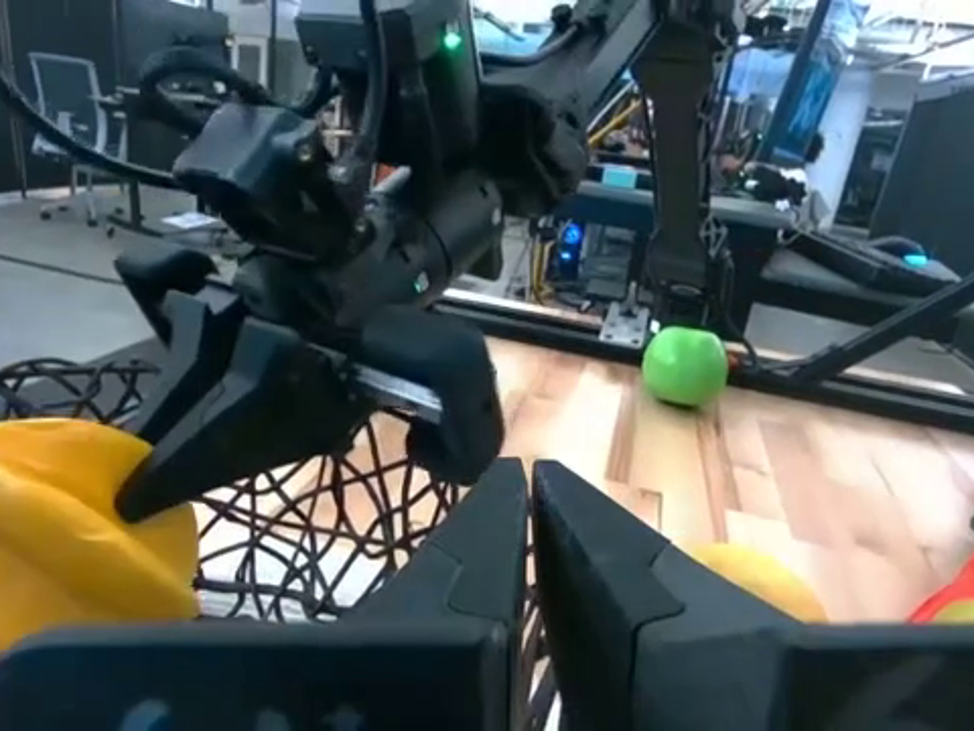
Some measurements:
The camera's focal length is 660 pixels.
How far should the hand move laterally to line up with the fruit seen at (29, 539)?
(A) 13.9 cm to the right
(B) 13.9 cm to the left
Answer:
(B)
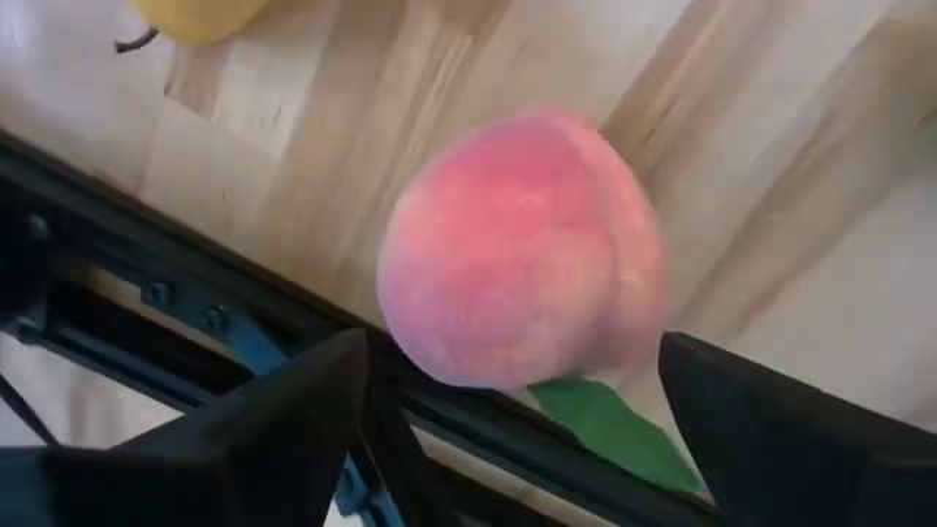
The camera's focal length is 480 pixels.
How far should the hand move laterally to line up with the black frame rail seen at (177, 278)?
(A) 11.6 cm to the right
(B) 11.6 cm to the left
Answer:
(B)
